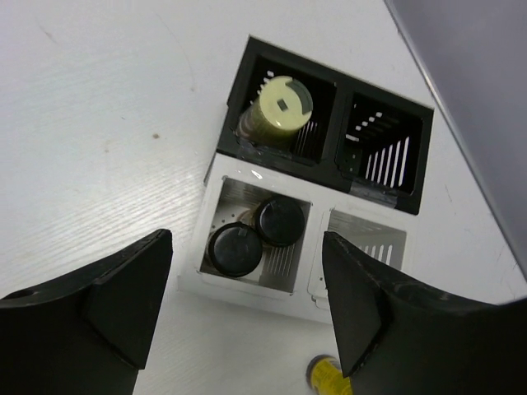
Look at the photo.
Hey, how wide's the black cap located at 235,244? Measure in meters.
0.040

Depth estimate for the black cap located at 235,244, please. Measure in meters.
0.243

